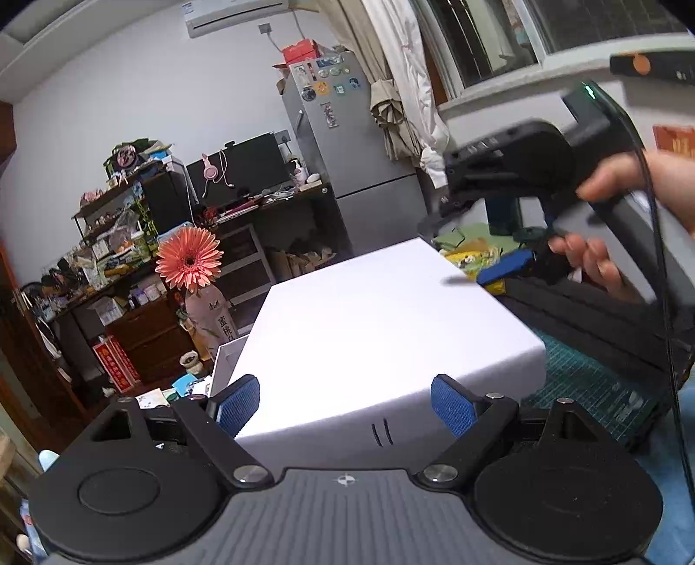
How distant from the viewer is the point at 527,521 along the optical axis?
0.04 meters

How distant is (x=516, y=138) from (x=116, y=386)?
2.46 m

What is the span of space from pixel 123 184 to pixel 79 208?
43.2cm

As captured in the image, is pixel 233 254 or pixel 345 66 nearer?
pixel 345 66

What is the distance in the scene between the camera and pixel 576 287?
0.44 metres

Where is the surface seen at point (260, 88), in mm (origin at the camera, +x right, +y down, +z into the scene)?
(-587, -1462, 1781)

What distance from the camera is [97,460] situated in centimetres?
5.2

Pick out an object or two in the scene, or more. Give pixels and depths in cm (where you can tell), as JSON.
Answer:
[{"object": "fridge", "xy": [348, 161], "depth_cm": 157.9}, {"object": "white box", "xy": [382, 330]}, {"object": "flower", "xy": [189, 263], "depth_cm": 41.7}]

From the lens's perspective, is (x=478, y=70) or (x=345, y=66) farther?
(x=345, y=66)

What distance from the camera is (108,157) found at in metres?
1.58

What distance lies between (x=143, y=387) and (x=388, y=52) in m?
2.40

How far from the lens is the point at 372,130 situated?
5.083ft

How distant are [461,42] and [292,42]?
125.6 centimetres

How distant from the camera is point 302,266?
5.781 feet

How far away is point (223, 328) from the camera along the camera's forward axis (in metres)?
0.46

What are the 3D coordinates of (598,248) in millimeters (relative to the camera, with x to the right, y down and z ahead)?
(135, -30, 133)

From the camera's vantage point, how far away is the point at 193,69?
1.60m

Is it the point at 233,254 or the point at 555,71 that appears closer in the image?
the point at 555,71
